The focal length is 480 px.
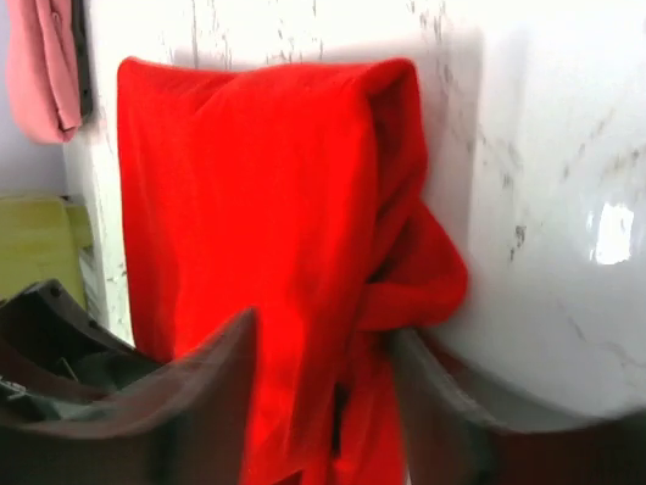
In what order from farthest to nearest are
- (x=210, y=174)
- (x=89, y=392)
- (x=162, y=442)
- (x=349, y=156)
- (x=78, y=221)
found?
(x=78, y=221) > (x=89, y=392) > (x=210, y=174) > (x=349, y=156) > (x=162, y=442)

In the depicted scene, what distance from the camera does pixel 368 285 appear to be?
0.130 metres

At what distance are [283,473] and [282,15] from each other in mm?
168

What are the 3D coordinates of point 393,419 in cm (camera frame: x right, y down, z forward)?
(2.2, 5.5, 14.6)

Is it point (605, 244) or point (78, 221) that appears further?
point (78, 221)

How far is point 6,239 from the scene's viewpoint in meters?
0.558

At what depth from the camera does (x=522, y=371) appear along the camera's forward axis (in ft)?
0.385

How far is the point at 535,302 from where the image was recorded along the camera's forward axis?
0.113 metres

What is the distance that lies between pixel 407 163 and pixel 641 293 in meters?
0.062

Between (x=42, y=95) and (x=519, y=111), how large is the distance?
0.507m

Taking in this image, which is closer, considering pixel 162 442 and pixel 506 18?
pixel 162 442

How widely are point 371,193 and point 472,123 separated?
32 mm

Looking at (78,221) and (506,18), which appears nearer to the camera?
(506,18)

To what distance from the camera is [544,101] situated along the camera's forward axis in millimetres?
106

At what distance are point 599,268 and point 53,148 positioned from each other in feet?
2.858

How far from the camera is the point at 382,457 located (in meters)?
0.150

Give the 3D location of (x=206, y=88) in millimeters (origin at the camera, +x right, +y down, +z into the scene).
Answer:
(-49, -65, 202)

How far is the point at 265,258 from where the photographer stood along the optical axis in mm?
166

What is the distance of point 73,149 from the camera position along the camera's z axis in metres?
0.658

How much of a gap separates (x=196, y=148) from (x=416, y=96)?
4.12 inches

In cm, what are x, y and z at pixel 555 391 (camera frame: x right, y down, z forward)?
(5.5, 3.5, 11.1)

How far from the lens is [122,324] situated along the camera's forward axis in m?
0.520

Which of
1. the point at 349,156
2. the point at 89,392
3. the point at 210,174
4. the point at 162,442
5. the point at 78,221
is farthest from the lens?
the point at 78,221
